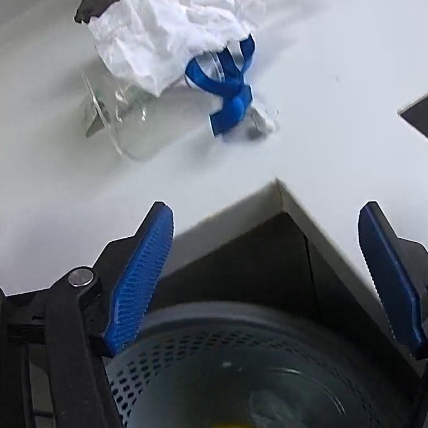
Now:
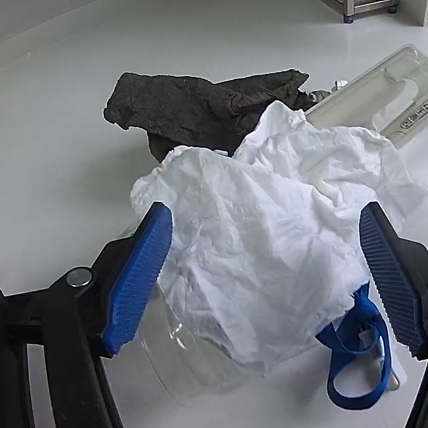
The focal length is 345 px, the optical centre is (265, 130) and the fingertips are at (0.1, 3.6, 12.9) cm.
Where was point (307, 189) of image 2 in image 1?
[183, 8]
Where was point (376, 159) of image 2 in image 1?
out of view
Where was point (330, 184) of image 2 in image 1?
[197, 6]
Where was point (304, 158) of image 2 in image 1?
out of view
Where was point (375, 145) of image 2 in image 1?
out of view
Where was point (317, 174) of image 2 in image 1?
[189, 0]
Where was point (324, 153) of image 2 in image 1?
out of view
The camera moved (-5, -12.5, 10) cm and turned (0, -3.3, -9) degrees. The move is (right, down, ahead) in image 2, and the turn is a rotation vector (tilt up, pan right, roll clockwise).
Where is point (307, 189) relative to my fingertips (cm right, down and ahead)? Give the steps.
Match in image 1: (183, 8)
Lens distortion: too large to triangulate
Estimated depth ≈ 13.8 cm
Right of the camera = (x − centre x) × depth ÷ focal length = (307 − 265) × 13.8 ÷ 345 = 1.7 cm
Down from the camera = (y − centre y) × depth ÷ focal length = (189 − 130) × 13.8 ÷ 345 = 2.4 cm
From the fingertips = (right, down, depth) − fingertips = (1.7, 2.4, 13.8) − (0.1, 3.6, 12.9) = (1.6, -1.2, 0.9) cm
Between the fingers? maybe
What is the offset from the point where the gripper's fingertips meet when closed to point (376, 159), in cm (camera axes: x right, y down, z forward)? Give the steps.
Match in image 1: out of view, so can't triangulate
Estimated depth ≈ 15.5 cm
Right of the camera ≈ 5.2 cm
Down from the camera ≈ 1.4 cm
From the fingertips = (right, down, depth) − fingertips = (5.2, 1.4, 15.5) − (0.1, 3.6, 12.9) = (5.1, -2.2, 2.6) cm
Between the fingers? no
